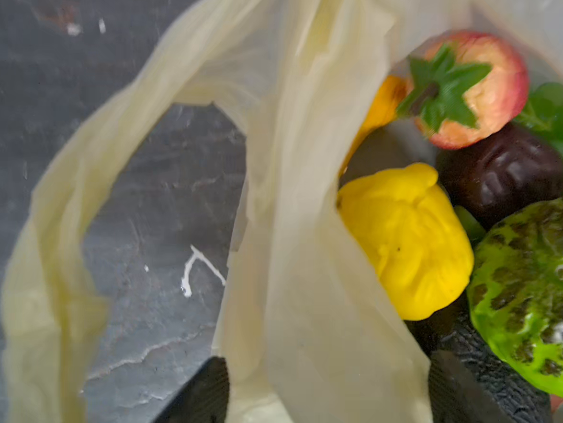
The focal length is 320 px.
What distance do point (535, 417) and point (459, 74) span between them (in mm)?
159

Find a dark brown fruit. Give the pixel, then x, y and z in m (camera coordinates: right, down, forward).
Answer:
(502, 175), at (0.112, -0.017, 0.148)

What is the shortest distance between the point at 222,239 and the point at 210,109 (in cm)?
6.9

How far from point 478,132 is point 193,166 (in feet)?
0.495

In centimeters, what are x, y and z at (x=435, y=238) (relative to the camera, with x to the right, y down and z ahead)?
(6.6, 1.1, 13.0)

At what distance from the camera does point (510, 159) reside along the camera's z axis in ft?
0.481

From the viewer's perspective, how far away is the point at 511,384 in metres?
0.145

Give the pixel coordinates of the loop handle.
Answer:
(59, 246)

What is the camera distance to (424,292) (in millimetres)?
131

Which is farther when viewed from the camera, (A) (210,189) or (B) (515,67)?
(A) (210,189)

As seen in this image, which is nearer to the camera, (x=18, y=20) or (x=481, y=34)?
(x=481, y=34)

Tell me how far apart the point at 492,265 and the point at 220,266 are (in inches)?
5.48

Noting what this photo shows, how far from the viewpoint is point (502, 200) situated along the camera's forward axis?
0.493 feet

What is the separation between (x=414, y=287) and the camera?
0.131 metres

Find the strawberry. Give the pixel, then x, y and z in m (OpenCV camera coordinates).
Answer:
(476, 91), at (0.088, -0.050, 0.132)

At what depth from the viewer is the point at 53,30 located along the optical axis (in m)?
0.190

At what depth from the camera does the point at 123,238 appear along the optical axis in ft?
0.619

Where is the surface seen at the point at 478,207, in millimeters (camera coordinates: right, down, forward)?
(104, -2, 155)

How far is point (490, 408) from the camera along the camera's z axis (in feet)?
0.214
